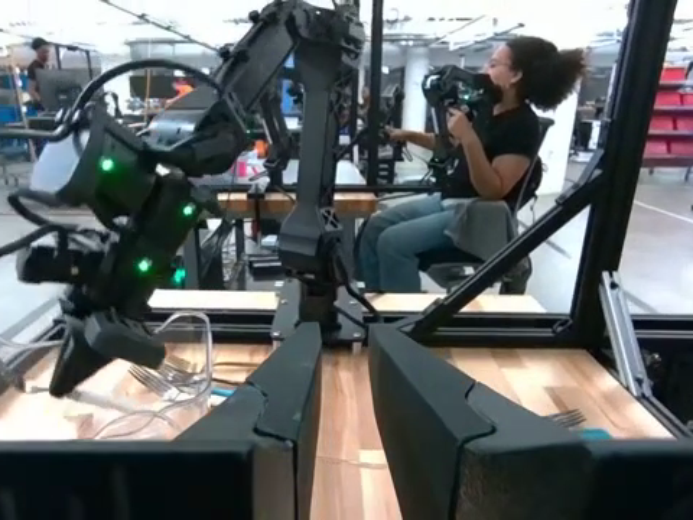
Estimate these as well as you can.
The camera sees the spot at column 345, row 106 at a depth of 579 millimeters.
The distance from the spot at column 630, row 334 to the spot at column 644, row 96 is 274 millimeters.
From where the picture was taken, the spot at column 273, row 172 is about 1777 millimeters away.
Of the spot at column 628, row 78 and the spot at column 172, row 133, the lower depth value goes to the spot at column 172, row 133.
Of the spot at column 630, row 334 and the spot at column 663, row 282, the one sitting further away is the spot at column 663, row 282.
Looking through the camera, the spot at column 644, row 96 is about 547 millimeters away.
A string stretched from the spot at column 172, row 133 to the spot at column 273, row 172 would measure 1428 millimeters.
